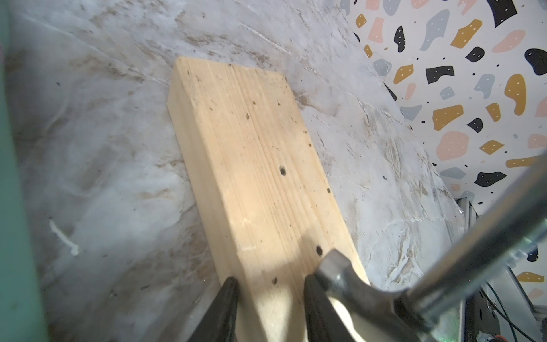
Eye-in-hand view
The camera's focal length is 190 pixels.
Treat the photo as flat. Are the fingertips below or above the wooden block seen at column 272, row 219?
Below.
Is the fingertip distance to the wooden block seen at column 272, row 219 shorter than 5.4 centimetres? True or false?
True.
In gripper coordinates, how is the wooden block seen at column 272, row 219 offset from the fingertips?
0.1 centimetres to the right, then 2.6 centimetres up, then 1.7 centimetres forward.
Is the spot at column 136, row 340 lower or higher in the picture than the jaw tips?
Lower.
